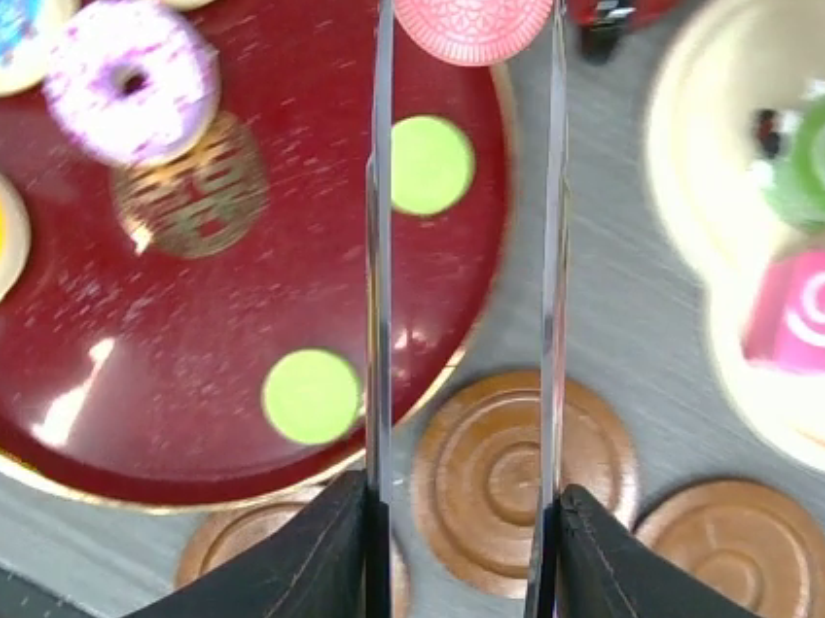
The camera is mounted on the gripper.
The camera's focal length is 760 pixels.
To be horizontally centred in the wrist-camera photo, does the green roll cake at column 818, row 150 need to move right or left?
Left
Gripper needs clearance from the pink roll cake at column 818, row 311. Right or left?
Left
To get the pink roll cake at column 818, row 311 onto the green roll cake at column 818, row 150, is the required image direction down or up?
Up
